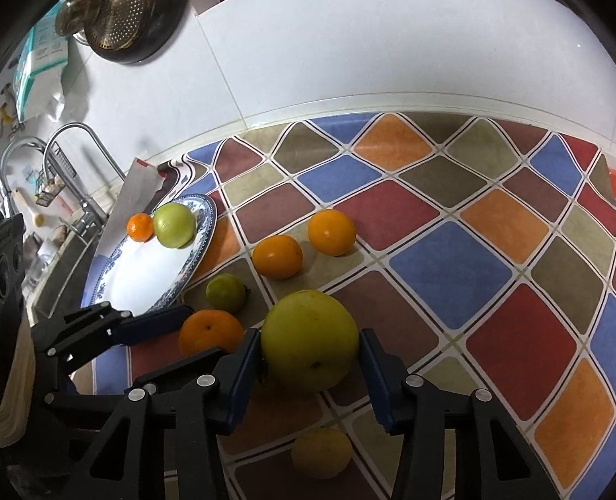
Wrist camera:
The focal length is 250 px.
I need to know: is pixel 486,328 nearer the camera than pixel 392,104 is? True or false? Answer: true
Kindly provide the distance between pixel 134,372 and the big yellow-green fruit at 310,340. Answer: approx. 7.0 inches
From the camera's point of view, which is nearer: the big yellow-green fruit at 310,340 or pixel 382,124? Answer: the big yellow-green fruit at 310,340
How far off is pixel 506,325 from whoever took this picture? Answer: approx. 4.2 inches
